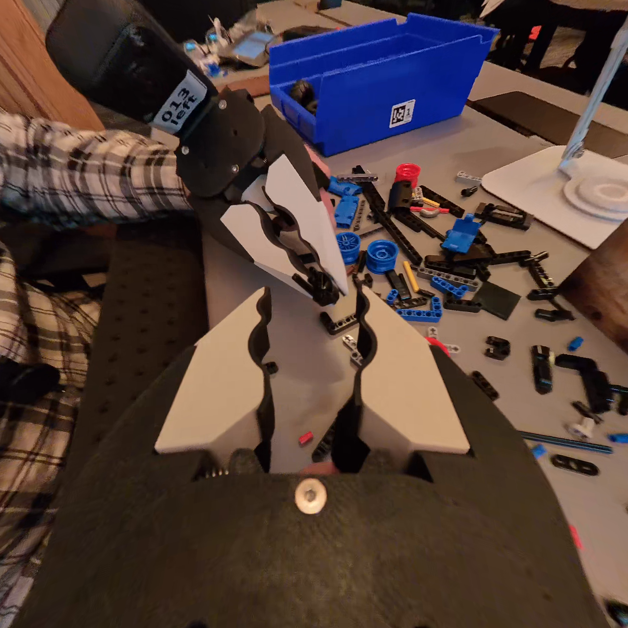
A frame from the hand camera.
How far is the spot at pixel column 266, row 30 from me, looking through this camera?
The camera is 73.4 cm from the spot at pixel column 266, row 30.
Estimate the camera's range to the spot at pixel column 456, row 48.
36.7 cm or so.
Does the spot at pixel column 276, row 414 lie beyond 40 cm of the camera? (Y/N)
N
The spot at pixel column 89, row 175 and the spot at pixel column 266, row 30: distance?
It's about 78.5 cm.
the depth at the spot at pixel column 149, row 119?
Maybe 15.2 cm.
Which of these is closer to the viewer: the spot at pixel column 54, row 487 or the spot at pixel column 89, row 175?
The spot at pixel column 54, row 487, by the look of it.
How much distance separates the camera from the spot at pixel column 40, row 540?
Roughly 24.4 cm.
